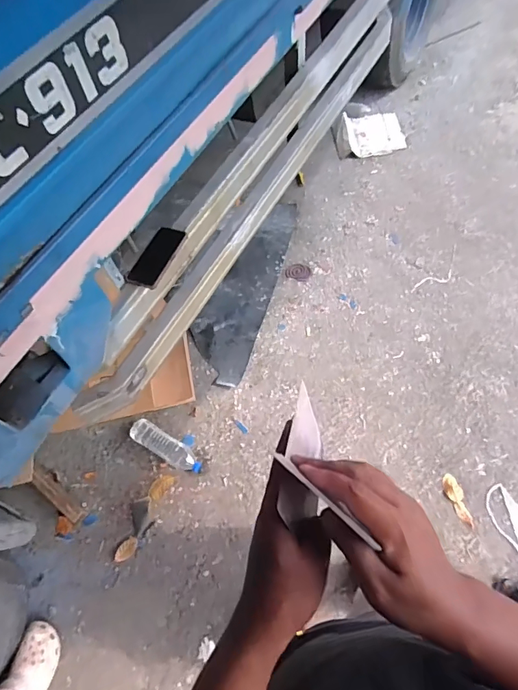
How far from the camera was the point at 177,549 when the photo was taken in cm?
139.7

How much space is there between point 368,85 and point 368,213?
2.286 ft

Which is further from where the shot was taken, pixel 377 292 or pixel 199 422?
pixel 377 292

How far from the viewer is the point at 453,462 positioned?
1488mm

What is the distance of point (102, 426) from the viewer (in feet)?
5.404

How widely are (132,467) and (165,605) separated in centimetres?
44.8

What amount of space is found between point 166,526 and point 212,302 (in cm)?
88.9

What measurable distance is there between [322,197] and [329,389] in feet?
3.256

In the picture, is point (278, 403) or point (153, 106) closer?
point (153, 106)

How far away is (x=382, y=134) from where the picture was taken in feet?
7.434

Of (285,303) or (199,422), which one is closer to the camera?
(199,422)

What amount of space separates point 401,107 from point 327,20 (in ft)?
3.991

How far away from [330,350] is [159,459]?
75.3 cm

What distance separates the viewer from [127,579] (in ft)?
4.493

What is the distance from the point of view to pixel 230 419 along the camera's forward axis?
158.9cm

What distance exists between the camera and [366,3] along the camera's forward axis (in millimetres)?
1475

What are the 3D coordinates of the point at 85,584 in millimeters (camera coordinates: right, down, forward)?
(-542, 747, 1370)

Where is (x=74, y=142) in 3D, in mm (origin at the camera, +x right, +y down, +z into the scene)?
(-281, -308, 668)

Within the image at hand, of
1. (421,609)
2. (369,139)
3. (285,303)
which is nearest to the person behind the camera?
(421,609)

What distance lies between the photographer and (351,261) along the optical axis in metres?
1.890

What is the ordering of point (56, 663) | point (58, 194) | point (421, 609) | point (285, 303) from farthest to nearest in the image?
point (285, 303)
point (56, 663)
point (58, 194)
point (421, 609)

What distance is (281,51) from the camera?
1.104 m

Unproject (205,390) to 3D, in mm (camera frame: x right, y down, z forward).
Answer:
(-199, 171, 1649)
